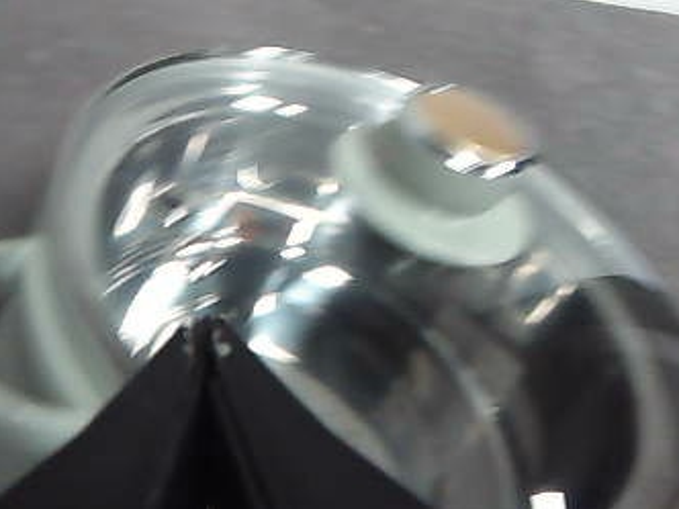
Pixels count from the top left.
[request] Which way is the lid from the gripper, left or right?
[reply] It's right for the lid.
[request] What's the forward offset of the lid from the fingertips along the tool axis?
[reply] Still 0.151 metres.
